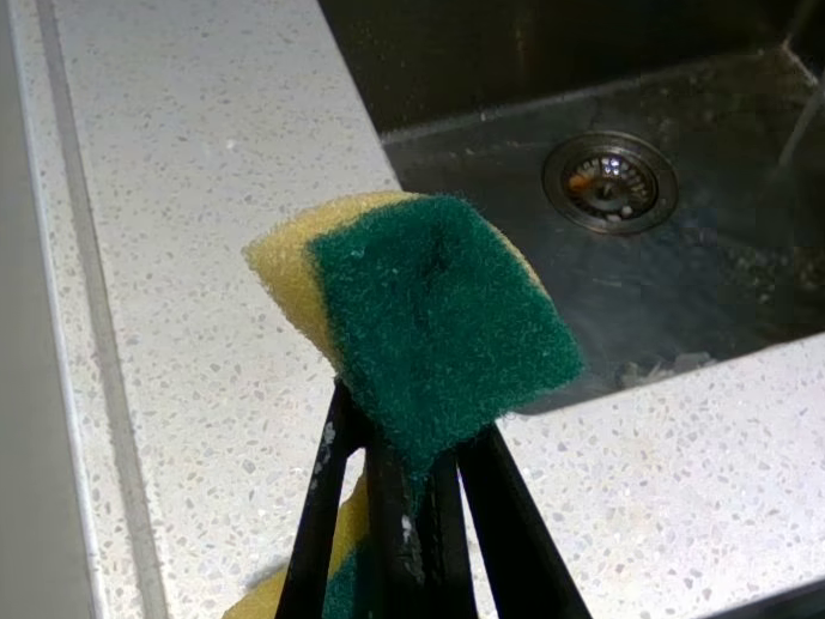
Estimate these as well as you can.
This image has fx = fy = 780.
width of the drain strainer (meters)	0.113
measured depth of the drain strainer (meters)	0.670
